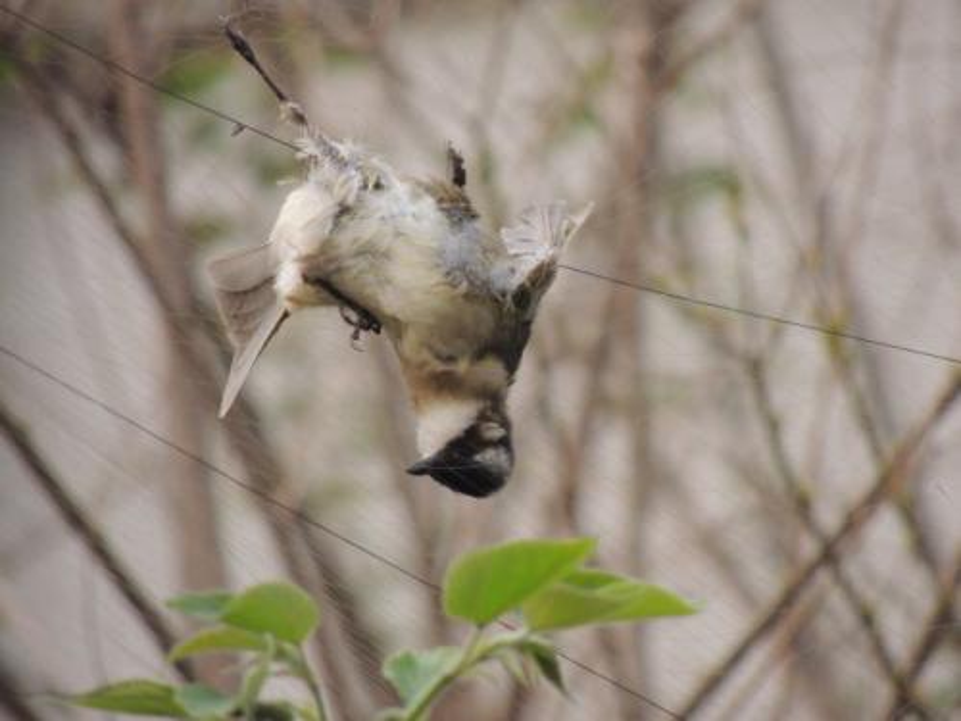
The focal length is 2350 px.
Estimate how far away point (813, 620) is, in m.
0.70
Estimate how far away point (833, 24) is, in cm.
77.0
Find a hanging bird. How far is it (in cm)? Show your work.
Position in the image: (402, 291)
Edge pixels: (229, 37), (510, 425)
Apparent size = √((510 − 229)² + (425 − 37)²) = 479 px
Actual size ≈ 12.0 cm
Depth = focal length × actual size / apparent size = 2350 × 12.0 / 479 = 58.9 cm
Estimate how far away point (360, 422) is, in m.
0.73
